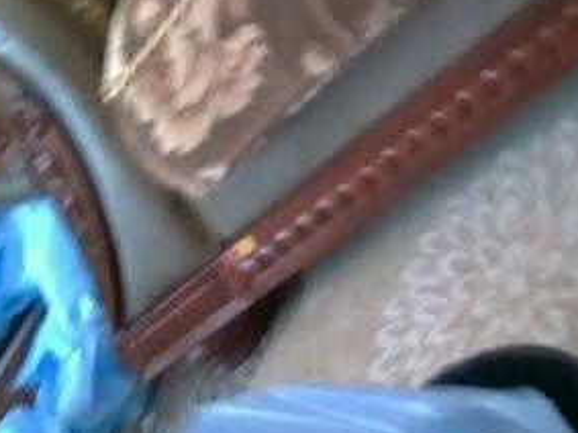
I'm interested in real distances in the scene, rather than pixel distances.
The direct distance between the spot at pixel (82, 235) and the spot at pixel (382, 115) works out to 476 millimeters.
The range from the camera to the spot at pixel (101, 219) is 1045 millimeters.
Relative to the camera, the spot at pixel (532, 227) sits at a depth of 807 millimeters.
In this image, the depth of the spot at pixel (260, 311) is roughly 1173 millimeters.
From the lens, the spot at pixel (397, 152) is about 897 millimeters away.
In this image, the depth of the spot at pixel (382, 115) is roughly 897 millimeters.
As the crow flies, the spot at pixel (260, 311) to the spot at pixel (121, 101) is 403 millimeters.
